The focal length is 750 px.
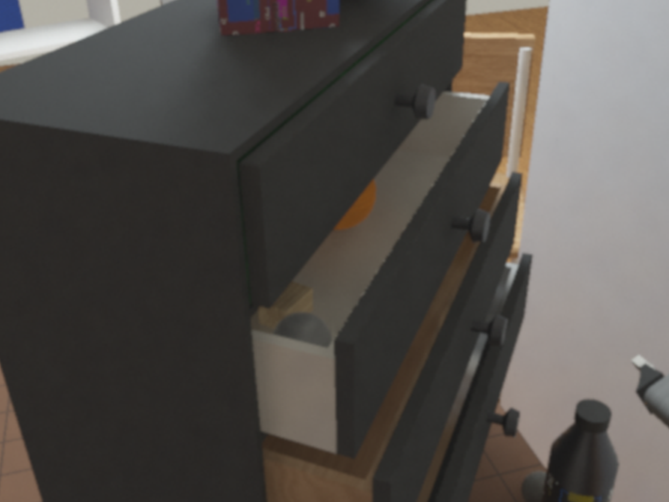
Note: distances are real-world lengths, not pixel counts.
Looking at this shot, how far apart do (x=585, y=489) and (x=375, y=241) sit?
28.9 cm

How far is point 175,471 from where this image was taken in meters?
0.524

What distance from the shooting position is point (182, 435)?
500 mm

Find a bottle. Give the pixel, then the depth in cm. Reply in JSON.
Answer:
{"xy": [582, 478], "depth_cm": 67.5}

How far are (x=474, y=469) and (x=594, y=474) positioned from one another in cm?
10.4

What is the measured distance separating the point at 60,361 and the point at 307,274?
0.216m

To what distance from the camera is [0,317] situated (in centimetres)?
51.5

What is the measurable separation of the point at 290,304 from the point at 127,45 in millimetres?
228

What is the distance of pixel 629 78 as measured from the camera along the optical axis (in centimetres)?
112.8

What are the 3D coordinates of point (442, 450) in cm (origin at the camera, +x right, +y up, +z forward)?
(10.5, -19.3, 73.4)

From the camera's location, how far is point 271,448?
602mm

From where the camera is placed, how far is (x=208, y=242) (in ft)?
1.329

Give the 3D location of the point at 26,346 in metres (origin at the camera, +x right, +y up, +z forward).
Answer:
(-0.218, -0.067, 0.520)

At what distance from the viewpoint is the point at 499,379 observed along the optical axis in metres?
0.761

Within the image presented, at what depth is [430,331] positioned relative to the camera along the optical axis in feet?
2.396
